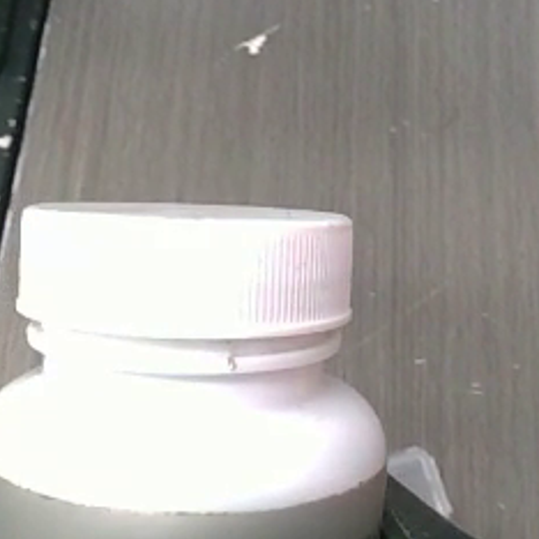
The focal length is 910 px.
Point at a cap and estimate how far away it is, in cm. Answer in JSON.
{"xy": [141, 272], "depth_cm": 9.2}
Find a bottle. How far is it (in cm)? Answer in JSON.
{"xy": [183, 475], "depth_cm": 9.0}
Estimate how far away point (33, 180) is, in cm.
39.2
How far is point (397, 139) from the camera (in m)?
0.379
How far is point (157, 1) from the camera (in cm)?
41.9
